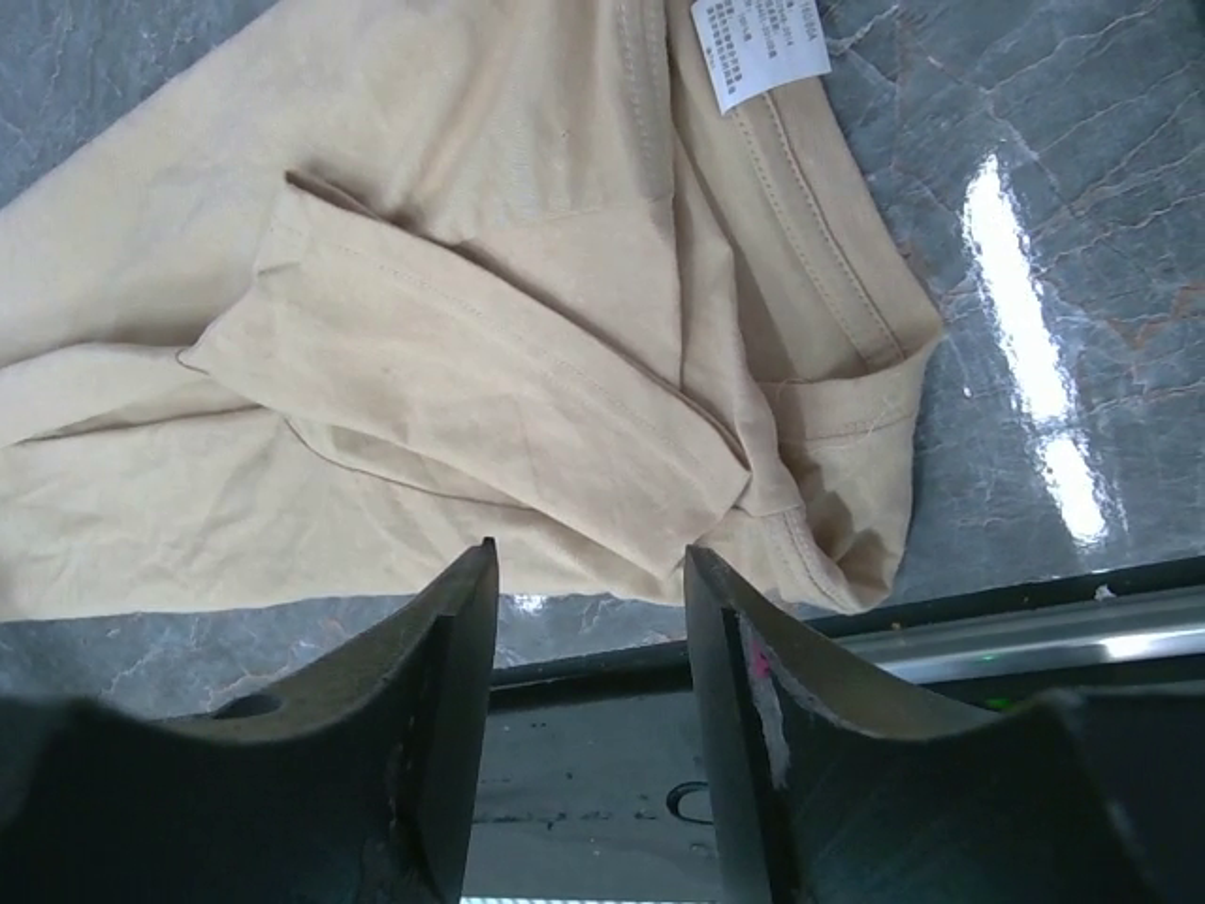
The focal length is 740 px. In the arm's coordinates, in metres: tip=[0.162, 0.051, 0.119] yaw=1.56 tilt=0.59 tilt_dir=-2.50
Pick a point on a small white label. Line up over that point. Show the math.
Small white label: at (763, 46)
Going straight down, the gripper lands at: (710, 405)
Error right in the image ≈ 0.010 m
Error up in the image ≈ 0.100 m
Image right, in the arm's axes = (cos(yaw), sin(yaw)) = (cos(1.56), sin(1.56)) = (0.011, 1.000)
Image up, in the arm's axes = (-sin(yaw), cos(yaw)) = (-1.000, 0.011)
Move = error right · image right + error up · image up = 0.010 · (0.011, 1.000) + 0.100 · (-1.000, 0.011) = (-0.100, 0.011) m
New position = tip + move = (0.162, 0.051) + (-0.100, 0.011) = (0.062, 0.062) m
Length of the move = √((-0.100)² + 0.011²) = 0.101 m
Lined up to begin with (within 0.02 m)? 0.101 ≥ 0.02, so no
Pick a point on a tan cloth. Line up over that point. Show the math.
Tan cloth: at (277, 394)
Going straight down, the gripper lands at: (710, 405)
Error right in the image ≈ -0.160 m
Error up in the image ≈ -0.009 m
Image right, in the arm's axes = (cos(yaw), sin(yaw)) = (cos(1.56), sin(1.56)) = (0.011, 1.000)
Image up, in the arm's axes = (-sin(yaw), cos(yaw)) = (-1.000, 0.011)
Move = error right · image right + error up · image up = -0.160 · (0.011, 1.000) + (-0.009) · (-1.000, 0.011) = (0.007, -0.160) m
New position = tip + move = (0.162, 0.051) + (0.007, -0.160) = (0.169, -0.109) m
Length of the move = √(0.007² + (-0.160)²) = 0.160 m
Lined up to begin with (within 0.02 m)? 0.160 ≥ 0.02, so no
